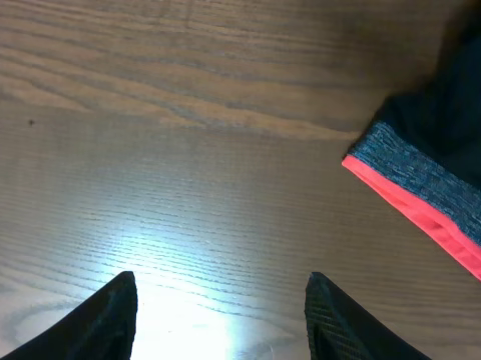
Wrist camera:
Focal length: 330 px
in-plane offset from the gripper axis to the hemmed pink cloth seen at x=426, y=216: 173mm to the right, 72mm down.
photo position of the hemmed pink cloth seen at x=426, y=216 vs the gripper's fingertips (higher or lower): Higher.
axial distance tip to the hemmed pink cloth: 166mm.
